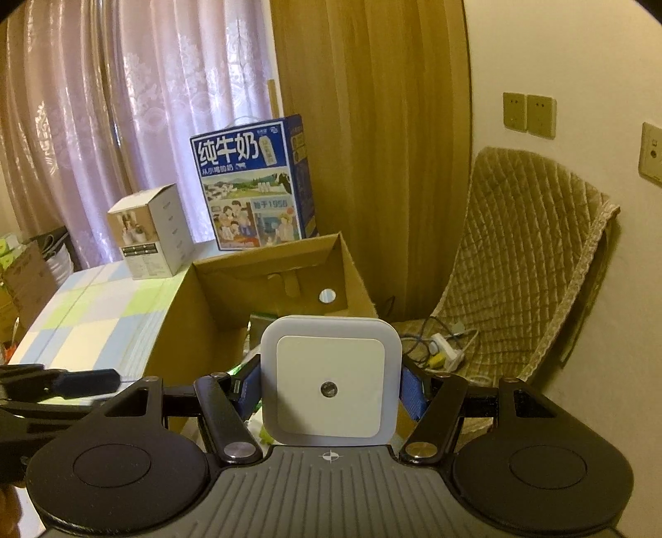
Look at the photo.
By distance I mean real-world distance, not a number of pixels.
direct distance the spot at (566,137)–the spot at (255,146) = 60 centimeters
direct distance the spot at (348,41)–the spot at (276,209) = 44 centimeters
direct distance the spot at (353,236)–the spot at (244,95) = 96 centimeters
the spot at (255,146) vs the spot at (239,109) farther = the spot at (239,109)
